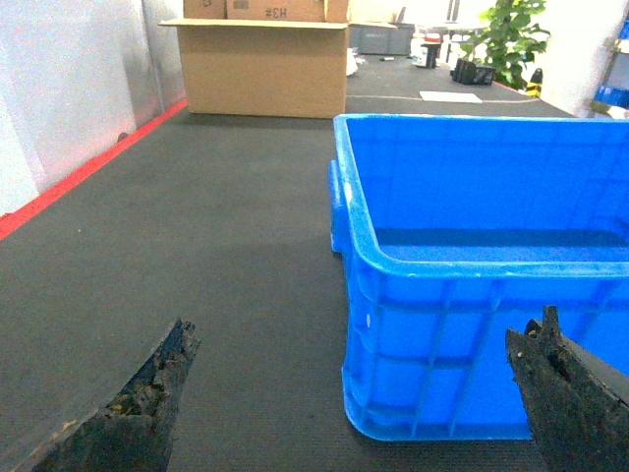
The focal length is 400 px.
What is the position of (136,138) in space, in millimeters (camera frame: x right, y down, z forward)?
(-454, -261, 958)

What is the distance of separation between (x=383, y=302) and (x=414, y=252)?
0.990 ft

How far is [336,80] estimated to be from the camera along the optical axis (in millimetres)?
1084

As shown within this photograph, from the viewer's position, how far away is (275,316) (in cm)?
42.6

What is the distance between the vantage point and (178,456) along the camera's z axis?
295 millimetres

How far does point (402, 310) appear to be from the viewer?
23.1cm

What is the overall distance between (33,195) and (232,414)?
613mm

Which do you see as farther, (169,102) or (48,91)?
(169,102)

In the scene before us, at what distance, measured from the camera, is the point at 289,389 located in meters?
0.35

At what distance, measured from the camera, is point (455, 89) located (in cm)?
163.1

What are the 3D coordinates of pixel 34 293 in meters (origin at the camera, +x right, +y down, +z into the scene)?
(-0.331, 0.054, 0.453)

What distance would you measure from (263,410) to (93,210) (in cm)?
48.4

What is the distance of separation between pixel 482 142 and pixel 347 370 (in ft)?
1.12

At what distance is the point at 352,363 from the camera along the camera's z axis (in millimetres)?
310

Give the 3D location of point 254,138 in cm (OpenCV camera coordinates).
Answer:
(-16.9, -26.2, 96.6)

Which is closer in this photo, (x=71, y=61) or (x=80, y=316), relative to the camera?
(x=80, y=316)

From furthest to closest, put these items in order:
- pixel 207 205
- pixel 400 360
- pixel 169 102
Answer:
pixel 169 102
pixel 207 205
pixel 400 360

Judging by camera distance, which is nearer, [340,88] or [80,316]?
[80,316]

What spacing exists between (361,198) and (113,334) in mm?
292

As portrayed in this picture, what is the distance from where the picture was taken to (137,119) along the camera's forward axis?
102.7 cm

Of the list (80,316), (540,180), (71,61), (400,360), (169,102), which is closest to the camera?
(400,360)

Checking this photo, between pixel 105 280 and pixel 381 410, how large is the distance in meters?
0.36

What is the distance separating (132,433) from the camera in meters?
0.07
